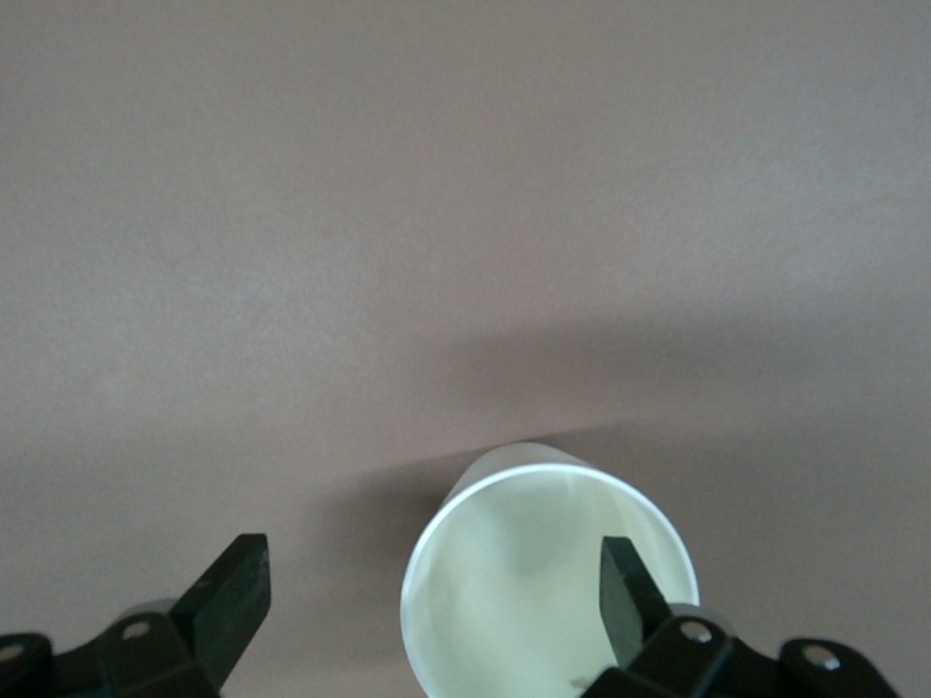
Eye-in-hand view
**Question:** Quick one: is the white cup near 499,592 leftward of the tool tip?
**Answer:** No

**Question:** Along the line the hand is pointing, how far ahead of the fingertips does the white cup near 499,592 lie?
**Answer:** 4.4 cm

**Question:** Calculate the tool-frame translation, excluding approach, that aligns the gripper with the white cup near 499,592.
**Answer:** Right: 2.1 cm; down: 3.1 cm

